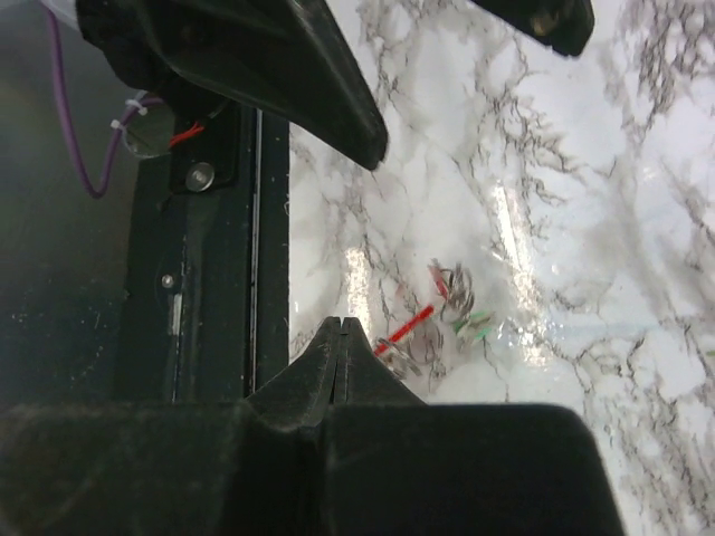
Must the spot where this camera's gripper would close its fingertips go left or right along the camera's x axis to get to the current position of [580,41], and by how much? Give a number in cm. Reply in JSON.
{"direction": "right", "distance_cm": 7.8}

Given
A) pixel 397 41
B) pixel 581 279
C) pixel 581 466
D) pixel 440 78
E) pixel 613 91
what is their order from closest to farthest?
pixel 581 466, pixel 581 279, pixel 613 91, pixel 440 78, pixel 397 41

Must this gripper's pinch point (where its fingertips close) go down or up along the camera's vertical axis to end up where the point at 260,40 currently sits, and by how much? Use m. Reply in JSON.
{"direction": "up", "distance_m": 0.080}

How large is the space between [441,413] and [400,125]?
0.37 m

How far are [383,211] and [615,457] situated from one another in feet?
0.75

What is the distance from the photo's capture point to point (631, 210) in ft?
1.00

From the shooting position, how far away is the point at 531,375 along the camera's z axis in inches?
11.42

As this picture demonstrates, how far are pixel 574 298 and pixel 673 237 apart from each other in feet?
0.25

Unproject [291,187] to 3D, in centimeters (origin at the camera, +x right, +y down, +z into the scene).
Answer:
(-6.1, -7.3, 38.6)

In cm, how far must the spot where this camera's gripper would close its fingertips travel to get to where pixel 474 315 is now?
18.5

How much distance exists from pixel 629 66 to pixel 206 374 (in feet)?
1.35

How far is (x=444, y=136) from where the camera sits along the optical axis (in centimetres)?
36.0

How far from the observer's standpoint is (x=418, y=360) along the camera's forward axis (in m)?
0.31

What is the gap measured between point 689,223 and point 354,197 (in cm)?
24.0

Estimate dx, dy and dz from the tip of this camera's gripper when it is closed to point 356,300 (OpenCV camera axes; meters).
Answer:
(0.003, 0.004, 0.189)

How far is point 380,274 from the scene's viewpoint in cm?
34.0

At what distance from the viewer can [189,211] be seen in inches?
15.96

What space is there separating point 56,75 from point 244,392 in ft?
1.51

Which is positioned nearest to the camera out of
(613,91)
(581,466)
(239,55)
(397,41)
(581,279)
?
(581,466)

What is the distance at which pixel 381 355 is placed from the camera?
0.32m

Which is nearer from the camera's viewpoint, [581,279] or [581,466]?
[581,466]

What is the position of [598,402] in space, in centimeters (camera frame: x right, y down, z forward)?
(15.0, 8.4, 27.5)

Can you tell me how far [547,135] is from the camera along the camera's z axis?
1.104 ft

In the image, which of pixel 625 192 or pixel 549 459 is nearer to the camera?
pixel 549 459

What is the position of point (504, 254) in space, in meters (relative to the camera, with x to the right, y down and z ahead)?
(0.105, -0.012, 0.319)

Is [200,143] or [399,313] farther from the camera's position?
[200,143]

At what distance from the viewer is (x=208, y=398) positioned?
348 millimetres
